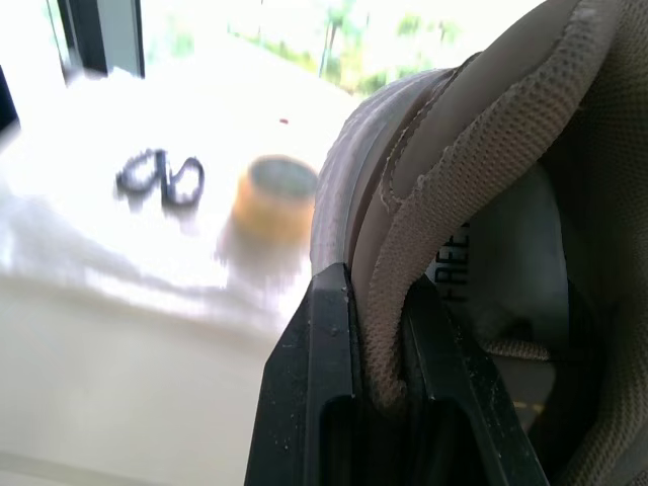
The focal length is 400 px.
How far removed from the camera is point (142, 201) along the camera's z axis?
0.407 metres

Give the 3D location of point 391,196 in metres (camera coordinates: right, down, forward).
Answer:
(0.011, -0.007, 0.065)

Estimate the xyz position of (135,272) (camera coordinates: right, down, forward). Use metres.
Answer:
(-0.167, 0.027, 0.348)

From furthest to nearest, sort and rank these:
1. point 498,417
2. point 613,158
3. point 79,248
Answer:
point 79,248
point 613,158
point 498,417

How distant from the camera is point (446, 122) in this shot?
6.1cm

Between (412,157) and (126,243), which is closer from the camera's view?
(412,157)

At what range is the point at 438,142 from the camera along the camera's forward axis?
6.1cm

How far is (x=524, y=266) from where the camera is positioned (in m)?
0.101

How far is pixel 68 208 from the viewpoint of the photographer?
0.376 meters

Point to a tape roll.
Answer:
[276,192]

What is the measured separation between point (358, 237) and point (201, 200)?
381 millimetres

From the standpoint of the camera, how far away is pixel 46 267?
1.075ft

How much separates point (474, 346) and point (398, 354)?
12 mm

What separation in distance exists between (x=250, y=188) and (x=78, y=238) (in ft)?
0.593

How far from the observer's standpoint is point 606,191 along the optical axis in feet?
0.291

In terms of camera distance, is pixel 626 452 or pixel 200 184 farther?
pixel 200 184

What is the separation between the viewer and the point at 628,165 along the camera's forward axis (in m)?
0.078

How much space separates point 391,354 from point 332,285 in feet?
0.054
